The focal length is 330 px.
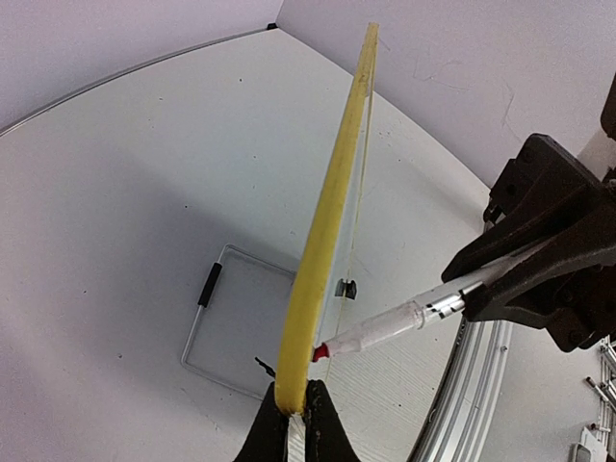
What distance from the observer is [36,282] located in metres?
0.274

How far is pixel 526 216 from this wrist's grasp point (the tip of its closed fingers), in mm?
100

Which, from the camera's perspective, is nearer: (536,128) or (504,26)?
(504,26)

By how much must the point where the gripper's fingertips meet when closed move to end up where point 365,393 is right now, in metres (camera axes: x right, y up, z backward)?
(0.077, -0.147, -0.254)

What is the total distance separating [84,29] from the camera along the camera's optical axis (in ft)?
1.256

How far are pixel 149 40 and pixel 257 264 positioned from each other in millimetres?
495

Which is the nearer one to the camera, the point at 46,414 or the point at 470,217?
the point at 46,414

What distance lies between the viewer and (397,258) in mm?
482

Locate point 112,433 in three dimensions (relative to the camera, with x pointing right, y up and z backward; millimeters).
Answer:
(-178, -198, -232)

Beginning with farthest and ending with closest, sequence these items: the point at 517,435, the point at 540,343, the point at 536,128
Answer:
the point at 536,128, the point at 540,343, the point at 517,435

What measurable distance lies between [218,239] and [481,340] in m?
0.425

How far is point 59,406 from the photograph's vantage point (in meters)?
0.223

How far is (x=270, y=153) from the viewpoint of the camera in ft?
1.658

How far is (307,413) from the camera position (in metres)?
0.073

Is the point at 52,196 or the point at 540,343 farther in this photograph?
the point at 540,343

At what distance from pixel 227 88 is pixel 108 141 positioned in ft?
0.821

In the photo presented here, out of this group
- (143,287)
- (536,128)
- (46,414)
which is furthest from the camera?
(536,128)

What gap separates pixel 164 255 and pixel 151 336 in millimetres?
96

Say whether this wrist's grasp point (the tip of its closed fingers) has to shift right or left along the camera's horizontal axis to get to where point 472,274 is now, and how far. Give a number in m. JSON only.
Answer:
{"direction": "right", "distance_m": 0.057}

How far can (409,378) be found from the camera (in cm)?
37.8

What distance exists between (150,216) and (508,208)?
0.368 metres

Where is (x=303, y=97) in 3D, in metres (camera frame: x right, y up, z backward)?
(0.007, 0.258, -0.630)

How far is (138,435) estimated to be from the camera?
0.242 meters

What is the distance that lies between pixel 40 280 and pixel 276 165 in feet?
1.194

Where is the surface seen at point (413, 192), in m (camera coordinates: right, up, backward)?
(0.213, 0.060, -0.588)

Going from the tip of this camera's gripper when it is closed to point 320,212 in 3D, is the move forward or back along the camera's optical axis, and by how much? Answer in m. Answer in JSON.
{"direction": "back", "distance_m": 0.021}

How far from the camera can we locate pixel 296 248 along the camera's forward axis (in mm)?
426
